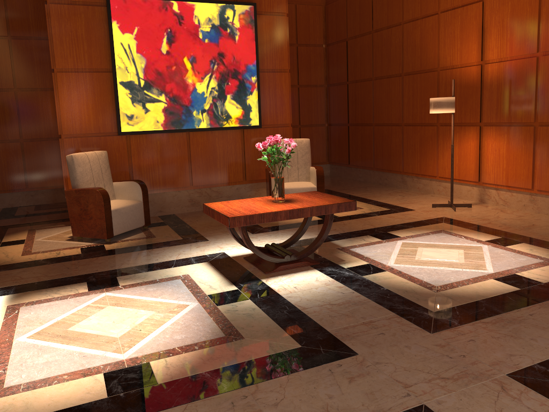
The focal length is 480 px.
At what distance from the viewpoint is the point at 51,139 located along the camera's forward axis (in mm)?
7840

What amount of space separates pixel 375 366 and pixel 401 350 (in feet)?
0.76

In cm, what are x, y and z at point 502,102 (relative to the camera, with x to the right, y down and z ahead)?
(288, -107, 600)

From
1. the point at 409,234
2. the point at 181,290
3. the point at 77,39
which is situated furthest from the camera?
the point at 77,39

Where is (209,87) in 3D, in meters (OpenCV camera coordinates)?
(-0.89, -1.37, 6.52)

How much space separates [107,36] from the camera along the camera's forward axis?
597 centimetres

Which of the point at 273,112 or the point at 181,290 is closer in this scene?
the point at 181,290

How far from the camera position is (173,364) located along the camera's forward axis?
99.7 inches

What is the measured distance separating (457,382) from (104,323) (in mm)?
2142

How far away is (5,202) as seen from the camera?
7690 millimetres

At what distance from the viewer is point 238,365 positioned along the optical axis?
250 centimetres

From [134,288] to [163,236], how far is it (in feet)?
5.51

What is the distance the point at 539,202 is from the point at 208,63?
4.56m

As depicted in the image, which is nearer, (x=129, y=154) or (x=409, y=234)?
(x=409, y=234)

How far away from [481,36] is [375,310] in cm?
461

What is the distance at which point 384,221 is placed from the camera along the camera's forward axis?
563 cm

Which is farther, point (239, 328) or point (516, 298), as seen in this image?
point (516, 298)

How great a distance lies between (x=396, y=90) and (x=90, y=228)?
5226mm

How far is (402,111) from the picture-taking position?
25.5ft

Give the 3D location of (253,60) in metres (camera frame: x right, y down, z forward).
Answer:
(-0.30, -1.79, 6.73)

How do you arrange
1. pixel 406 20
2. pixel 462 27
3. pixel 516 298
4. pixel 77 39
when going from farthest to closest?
pixel 406 20, pixel 462 27, pixel 77 39, pixel 516 298

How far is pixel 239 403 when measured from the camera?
217cm

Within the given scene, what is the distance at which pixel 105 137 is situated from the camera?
20.0 ft
